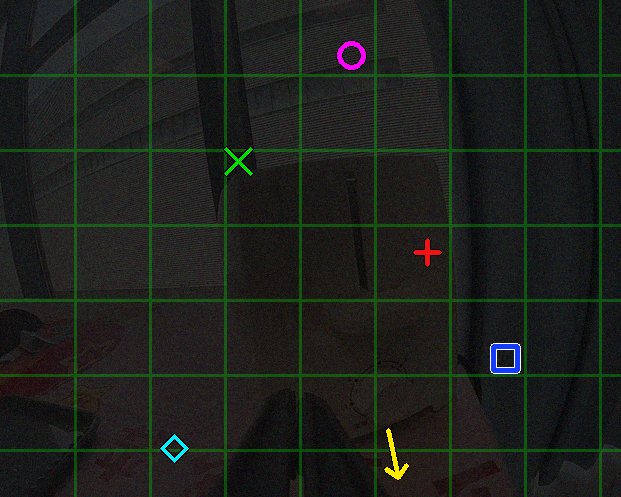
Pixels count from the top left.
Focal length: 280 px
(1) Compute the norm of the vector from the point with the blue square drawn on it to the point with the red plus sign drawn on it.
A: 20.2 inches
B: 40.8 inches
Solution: A
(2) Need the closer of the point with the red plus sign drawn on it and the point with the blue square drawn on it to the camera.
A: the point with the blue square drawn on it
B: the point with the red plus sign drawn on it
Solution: B
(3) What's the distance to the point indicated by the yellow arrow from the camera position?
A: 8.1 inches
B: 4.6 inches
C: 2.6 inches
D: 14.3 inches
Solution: B
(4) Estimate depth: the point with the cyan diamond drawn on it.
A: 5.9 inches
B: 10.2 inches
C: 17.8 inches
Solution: A
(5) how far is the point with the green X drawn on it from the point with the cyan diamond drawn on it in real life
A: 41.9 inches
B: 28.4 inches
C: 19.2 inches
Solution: B
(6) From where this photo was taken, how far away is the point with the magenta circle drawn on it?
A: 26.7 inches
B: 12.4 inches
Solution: A
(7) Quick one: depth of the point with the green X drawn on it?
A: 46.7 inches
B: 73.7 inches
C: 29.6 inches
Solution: C
